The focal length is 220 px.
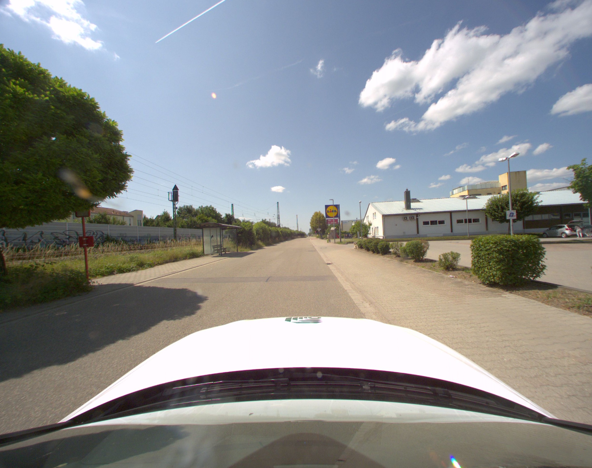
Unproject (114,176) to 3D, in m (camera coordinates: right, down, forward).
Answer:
(-5.30, -1.57, 6.32)

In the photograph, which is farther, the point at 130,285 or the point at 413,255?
the point at 413,255

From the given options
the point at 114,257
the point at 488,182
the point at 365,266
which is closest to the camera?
the point at 365,266

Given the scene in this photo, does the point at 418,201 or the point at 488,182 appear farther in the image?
the point at 488,182

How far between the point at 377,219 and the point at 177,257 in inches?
1321

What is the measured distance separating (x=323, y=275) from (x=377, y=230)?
112 ft

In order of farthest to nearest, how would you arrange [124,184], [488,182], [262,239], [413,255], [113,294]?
[488,182] → [262,239] → [413,255] → [124,184] → [113,294]

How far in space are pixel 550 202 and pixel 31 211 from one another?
173ft

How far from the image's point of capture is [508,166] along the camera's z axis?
53.4 feet

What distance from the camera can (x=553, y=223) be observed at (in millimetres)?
32686

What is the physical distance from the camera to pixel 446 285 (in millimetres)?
5868

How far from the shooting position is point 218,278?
27.9 ft

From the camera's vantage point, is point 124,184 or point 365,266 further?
point 365,266

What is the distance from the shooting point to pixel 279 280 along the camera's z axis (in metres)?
7.79

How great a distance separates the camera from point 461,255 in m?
7.13

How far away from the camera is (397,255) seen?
36.1ft

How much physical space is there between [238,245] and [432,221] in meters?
29.9

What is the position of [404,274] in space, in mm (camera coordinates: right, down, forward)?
(3624, 1431, 7679)

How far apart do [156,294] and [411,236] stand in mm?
36264

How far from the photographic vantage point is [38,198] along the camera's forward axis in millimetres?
5083

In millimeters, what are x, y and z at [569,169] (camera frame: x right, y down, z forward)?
(19561, -4535, 16118)

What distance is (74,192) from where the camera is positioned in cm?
561

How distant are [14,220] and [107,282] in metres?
3.25
